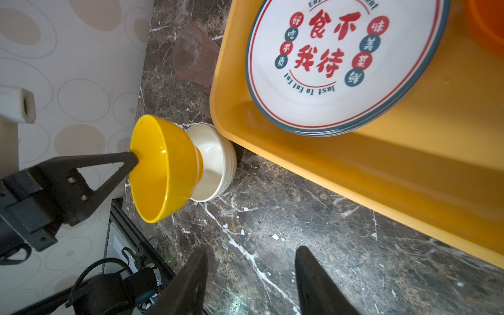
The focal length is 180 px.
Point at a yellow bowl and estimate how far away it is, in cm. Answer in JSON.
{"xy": [161, 167], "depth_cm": 23.8}
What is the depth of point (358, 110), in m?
0.176
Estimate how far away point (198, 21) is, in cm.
37.3
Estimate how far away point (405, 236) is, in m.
0.190
